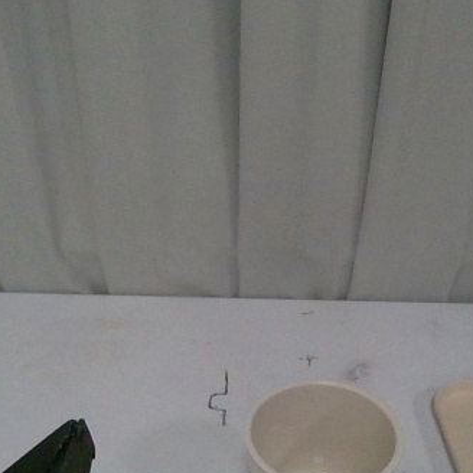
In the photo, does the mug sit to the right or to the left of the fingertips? right
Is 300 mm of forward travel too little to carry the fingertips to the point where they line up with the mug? No.
